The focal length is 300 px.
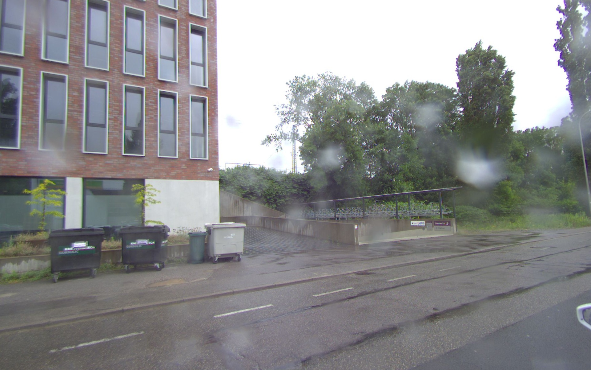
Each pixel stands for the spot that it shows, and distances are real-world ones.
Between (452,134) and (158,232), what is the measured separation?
57481mm

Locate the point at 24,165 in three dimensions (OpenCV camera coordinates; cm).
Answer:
(-999, -76, 1107)

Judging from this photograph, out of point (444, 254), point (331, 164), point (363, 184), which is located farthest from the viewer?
point (363, 184)

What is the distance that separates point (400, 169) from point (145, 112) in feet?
123

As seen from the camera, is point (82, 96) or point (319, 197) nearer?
point (82, 96)

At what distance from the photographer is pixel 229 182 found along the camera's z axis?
136 ft

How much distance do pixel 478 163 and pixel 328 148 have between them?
25352 mm

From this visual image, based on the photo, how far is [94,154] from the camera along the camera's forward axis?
39.9 ft

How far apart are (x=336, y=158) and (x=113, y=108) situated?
28.0 m

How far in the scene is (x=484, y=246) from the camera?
11809 mm

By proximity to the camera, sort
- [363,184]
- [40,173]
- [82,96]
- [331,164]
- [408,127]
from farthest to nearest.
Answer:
[408,127]
[363,184]
[331,164]
[82,96]
[40,173]

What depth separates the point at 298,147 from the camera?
38091 millimetres

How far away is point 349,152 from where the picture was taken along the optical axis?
4138cm

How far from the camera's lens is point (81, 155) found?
1190cm

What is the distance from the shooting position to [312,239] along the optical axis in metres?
18.6

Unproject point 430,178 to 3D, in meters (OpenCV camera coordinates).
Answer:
(19.06, -1.16, 43.52)

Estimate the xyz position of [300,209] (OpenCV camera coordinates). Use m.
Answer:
(0.35, 3.12, 44.31)

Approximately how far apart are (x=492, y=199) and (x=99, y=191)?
62937 mm

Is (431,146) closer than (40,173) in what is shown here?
No

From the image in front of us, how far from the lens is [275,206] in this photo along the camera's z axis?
41.7 m

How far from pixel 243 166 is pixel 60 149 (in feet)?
103

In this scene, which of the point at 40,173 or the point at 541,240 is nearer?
the point at 40,173

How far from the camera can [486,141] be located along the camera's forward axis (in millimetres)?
44061
